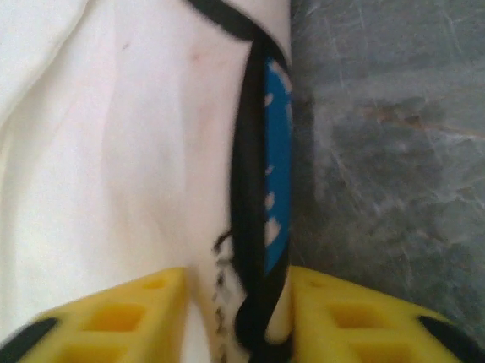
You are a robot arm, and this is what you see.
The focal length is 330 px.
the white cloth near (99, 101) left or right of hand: Left
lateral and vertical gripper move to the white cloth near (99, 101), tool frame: 5 centimeters to the left, 4 centimeters up
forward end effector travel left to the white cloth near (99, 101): 4 centimeters
